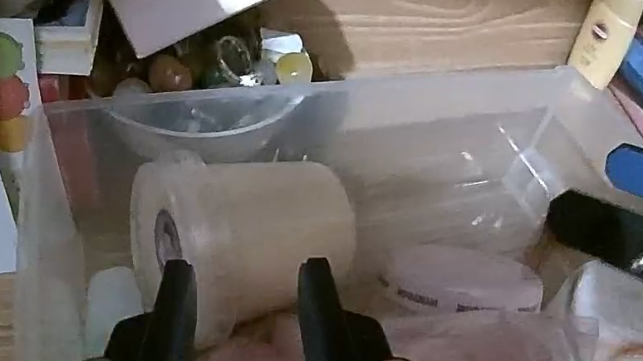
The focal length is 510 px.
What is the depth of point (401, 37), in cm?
32.7
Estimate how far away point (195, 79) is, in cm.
21.2
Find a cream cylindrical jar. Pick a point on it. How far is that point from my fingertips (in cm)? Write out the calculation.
Where the fingertips would meet: at (248, 279), depth: about 13.1 cm
Cream cylindrical jar: at (251, 224), depth: about 15.9 cm
Forward = object depth - fingertip depth = 15.9 - 13.1 = 2.8 cm
Right of the fingertips: about 0.1 cm
Down from the fingertips: about -1.0 cm
Straight-line distance = sqrt(forward^2 + right^2 + down^2) = sqrt(2.8^2 + 0.1^2 + (-1.0)^2) = 3.0 cm
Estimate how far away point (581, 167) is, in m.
0.225
